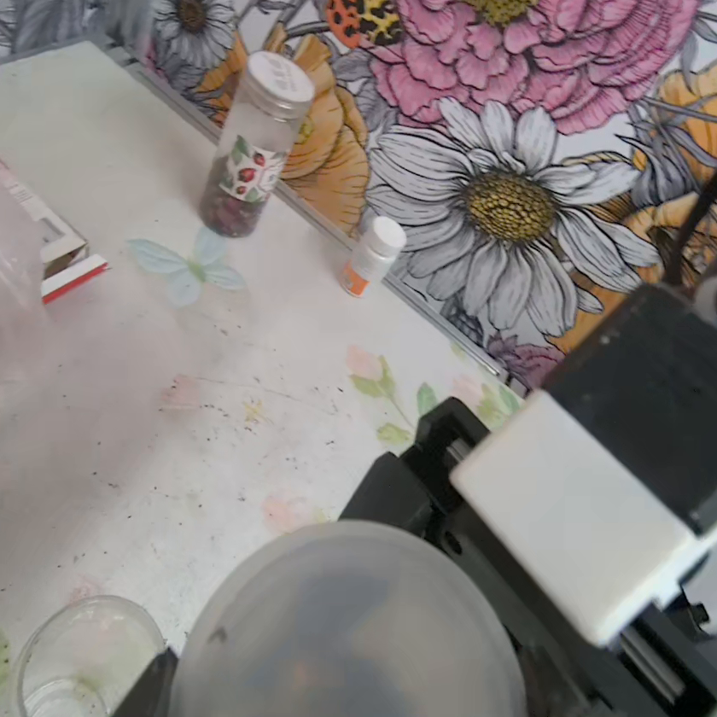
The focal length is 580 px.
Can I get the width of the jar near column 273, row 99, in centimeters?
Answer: about 6 centimeters
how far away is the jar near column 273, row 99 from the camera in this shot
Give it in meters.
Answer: about 0.50 meters
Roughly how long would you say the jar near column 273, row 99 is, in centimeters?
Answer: about 17 centimeters
